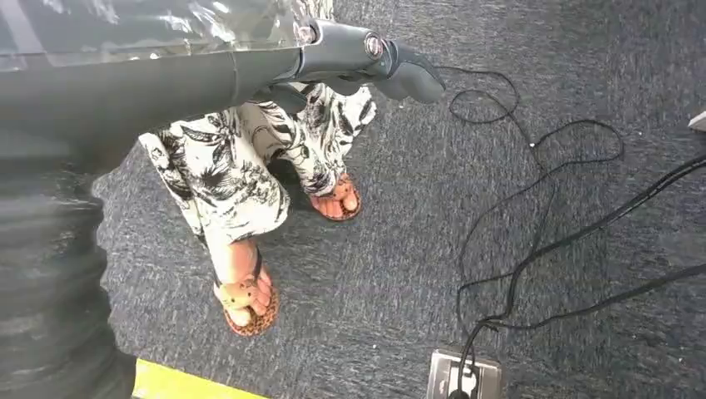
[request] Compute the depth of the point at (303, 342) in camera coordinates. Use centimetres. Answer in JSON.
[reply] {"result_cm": 65.6}
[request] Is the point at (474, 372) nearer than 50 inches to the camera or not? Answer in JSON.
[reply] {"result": true}
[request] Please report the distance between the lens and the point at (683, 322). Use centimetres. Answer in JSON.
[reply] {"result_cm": 60.3}
